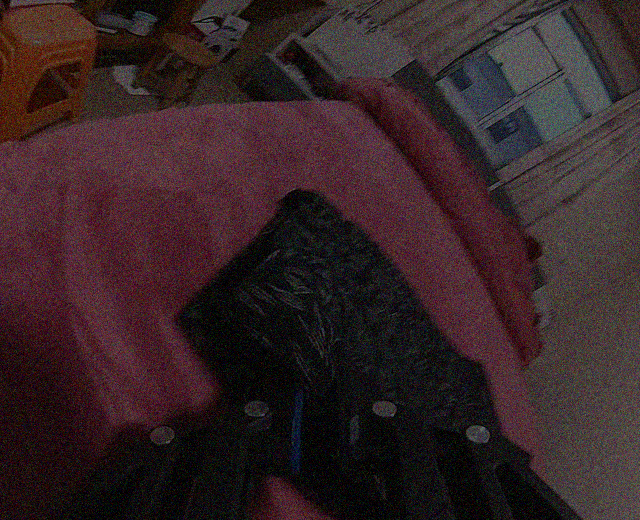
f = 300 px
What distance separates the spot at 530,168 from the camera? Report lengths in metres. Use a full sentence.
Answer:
From the lens, the spot at 530,168 is about 1.78 m away.
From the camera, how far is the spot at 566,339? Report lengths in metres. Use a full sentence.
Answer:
The photo places the spot at 566,339 at a depth of 2.07 m.
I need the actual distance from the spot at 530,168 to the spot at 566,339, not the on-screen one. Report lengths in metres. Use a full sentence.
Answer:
A string stretched from the spot at 530,168 to the spot at 566,339 would measure 1.59 m.
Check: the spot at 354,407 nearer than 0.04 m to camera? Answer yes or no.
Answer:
no
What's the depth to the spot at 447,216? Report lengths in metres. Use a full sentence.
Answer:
Looking through the camera, the spot at 447,216 is about 1.16 m away.
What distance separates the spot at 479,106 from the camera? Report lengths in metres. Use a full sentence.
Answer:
The spot at 479,106 lies at roughly 1.86 m from the camera.
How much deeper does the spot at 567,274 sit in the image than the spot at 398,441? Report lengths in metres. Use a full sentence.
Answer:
Subtracting the depth of the spot at 398,441 from that of the spot at 567,274 gives 1.99 m.
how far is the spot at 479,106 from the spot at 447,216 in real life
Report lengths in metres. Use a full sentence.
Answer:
The real-world distance between the spot at 447,216 and the spot at 479,106 is approximately 1.38 m.
